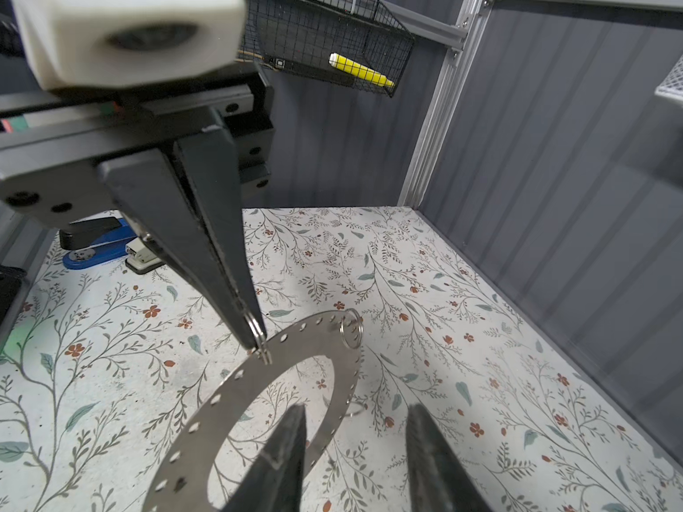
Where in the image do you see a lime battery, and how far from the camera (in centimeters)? I can't spot any lime battery.
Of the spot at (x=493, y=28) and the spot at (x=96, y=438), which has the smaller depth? The spot at (x=96, y=438) is closer to the camera.
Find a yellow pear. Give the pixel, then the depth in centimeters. I'd need a view that shows the yellow pear, and this one doesn't.
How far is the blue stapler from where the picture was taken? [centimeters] The blue stapler sits about 44.8 centimeters away.
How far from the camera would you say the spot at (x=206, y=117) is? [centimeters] I'd estimate 12.0 centimeters.
